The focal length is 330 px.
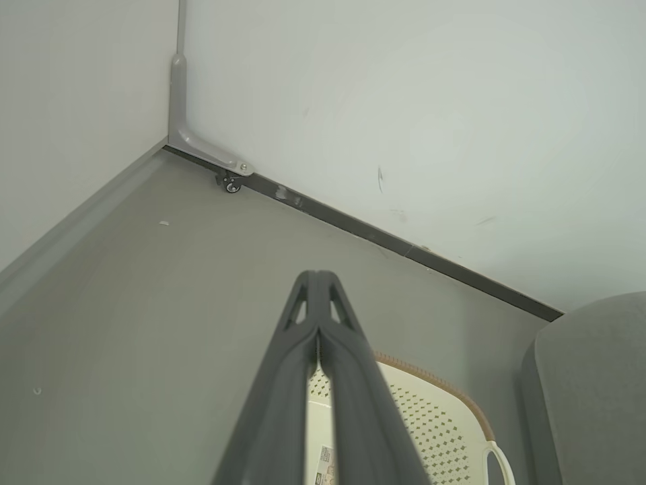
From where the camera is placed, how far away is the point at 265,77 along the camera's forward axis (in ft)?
2.371

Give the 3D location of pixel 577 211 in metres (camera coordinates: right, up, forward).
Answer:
(0.571, 0.069, 0.719)

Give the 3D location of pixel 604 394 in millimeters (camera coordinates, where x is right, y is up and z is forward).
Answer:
(446, -240, 485)

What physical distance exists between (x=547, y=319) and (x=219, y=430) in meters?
0.927

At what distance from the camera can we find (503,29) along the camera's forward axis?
22.26 inches

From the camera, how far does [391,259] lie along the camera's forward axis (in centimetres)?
89.0

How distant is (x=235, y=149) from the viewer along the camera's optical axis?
2.785ft

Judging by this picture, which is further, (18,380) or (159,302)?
(159,302)

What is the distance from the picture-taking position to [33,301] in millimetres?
523

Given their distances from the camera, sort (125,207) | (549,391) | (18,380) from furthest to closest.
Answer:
(125,207) > (549,391) > (18,380)

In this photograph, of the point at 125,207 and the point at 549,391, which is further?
the point at 125,207

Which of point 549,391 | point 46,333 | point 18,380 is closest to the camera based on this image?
point 18,380

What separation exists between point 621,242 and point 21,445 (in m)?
1.173

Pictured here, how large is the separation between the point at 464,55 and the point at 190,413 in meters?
0.776

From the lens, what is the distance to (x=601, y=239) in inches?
29.26

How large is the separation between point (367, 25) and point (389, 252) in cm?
52.9

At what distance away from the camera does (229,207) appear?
821mm

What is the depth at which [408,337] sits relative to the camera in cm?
73.5

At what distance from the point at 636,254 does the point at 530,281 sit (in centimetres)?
23.4

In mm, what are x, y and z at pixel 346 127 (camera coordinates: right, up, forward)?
(53, 257, 745)

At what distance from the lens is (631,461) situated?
0.406m

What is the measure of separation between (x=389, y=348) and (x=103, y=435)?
0.528 meters
